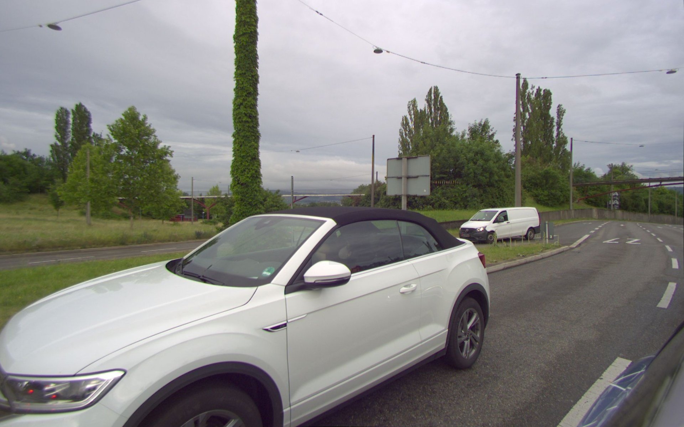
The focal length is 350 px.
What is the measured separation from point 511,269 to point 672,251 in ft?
31.7

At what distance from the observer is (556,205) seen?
49.8m

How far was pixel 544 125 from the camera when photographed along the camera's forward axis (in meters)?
77.1

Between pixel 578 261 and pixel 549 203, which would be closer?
pixel 578 261

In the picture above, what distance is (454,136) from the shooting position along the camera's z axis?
134 ft

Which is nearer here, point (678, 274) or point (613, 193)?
point (678, 274)

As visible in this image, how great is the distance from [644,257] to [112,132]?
33.6 meters

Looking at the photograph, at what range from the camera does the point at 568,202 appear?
57704 millimetres

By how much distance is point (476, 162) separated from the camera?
3310 centimetres

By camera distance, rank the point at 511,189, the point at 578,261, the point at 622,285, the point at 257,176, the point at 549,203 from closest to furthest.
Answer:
1. the point at 622,285
2. the point at 578,261
3. the point at 257,176
4. the point at 511,189
5. the point at 549,203

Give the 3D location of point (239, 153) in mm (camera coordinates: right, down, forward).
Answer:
(-3915, -2142, 14150)

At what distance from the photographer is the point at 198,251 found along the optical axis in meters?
3.16

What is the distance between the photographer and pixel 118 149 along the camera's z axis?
29.8 m

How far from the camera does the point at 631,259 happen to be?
11.2 meters

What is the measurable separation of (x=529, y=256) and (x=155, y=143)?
1199 inches

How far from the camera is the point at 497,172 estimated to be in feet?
107

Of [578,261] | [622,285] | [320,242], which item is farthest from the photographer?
[578,261]

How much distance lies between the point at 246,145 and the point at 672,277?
13450 millimetres

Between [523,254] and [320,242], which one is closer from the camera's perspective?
[320,242]

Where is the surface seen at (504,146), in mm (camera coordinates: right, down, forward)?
(16025, -5782, 33903)

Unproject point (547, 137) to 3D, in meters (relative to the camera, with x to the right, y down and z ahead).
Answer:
(45.92, -15.15, 77.30)

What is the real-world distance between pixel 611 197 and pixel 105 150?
88670 millimetres

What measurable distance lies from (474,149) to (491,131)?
6728 mm
